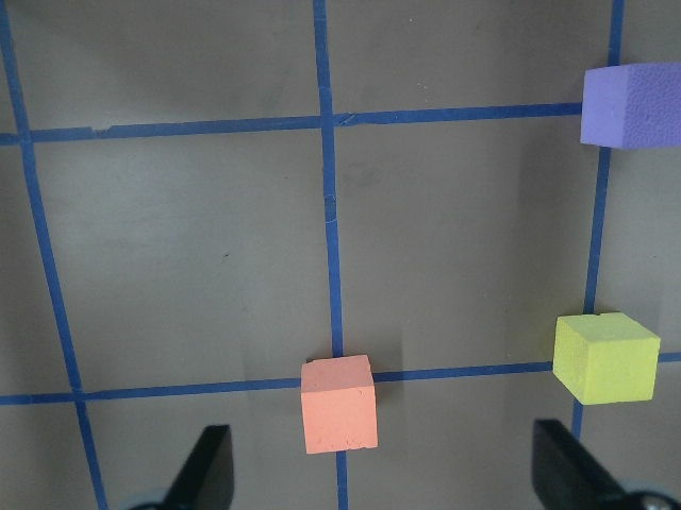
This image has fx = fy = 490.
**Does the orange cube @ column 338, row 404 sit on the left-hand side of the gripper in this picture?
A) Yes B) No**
A) Yes

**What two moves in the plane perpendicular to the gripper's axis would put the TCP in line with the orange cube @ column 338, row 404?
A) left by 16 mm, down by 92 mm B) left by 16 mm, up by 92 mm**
A) left by 16 mm, down by 92 mm

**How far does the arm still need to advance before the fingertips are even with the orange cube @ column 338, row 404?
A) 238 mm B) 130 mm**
A) 238 mm

